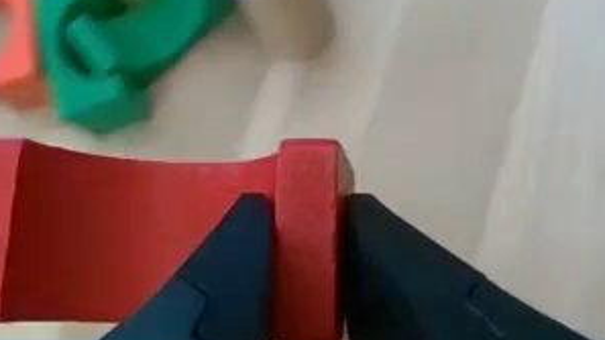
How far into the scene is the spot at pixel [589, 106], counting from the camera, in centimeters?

24.1 centimeters.

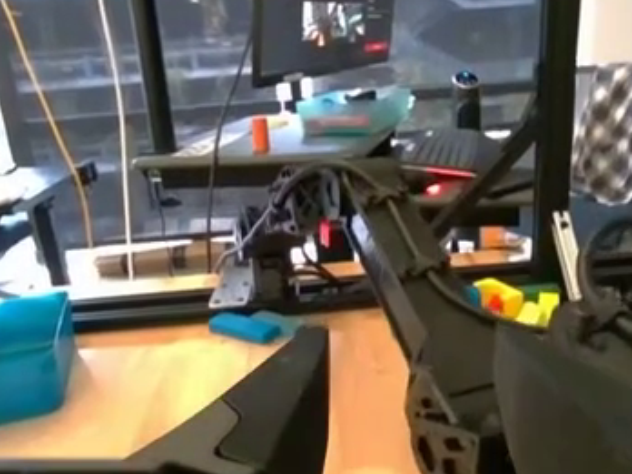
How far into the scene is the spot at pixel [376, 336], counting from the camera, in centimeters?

68.3 centimeters.

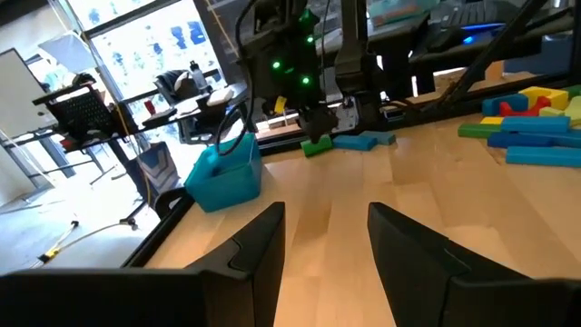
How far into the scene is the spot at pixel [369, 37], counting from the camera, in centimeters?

85.4 centimeters.

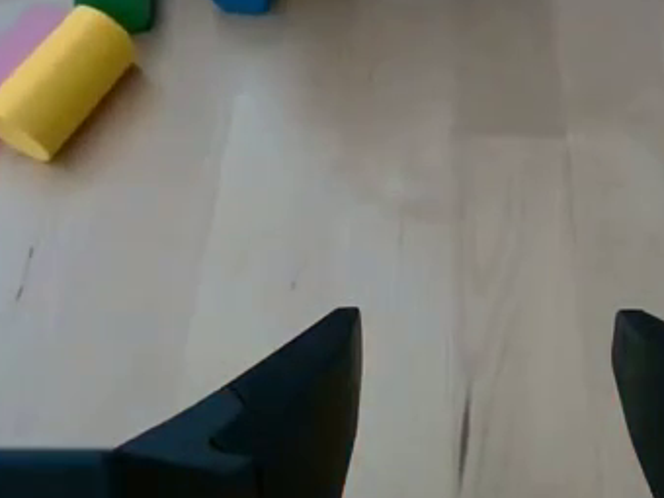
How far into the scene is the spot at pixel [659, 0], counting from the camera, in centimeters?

28.1 centimeters.

